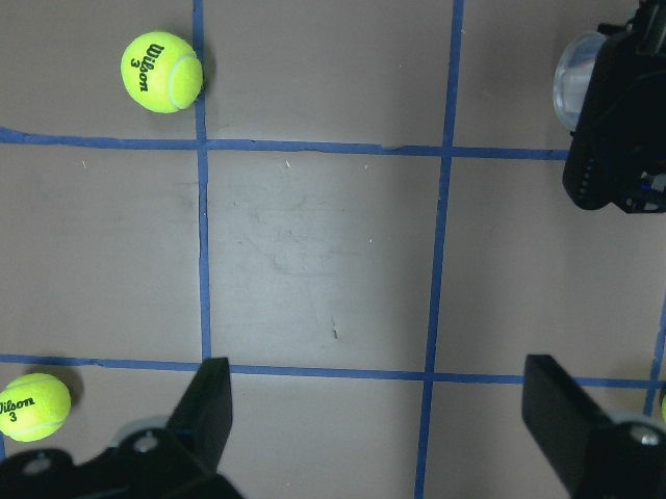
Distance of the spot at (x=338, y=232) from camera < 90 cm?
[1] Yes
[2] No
[1] Yes
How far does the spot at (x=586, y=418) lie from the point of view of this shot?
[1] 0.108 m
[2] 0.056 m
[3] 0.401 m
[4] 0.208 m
[1] 0.108 m
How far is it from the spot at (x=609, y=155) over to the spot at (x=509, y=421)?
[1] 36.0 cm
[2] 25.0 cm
[1] 36.0 cm
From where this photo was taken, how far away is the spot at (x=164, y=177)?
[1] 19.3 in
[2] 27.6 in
[1] 19.3 in
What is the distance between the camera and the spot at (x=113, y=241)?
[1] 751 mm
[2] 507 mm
[2] 507 mm
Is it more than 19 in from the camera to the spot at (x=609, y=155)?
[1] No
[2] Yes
[1] No
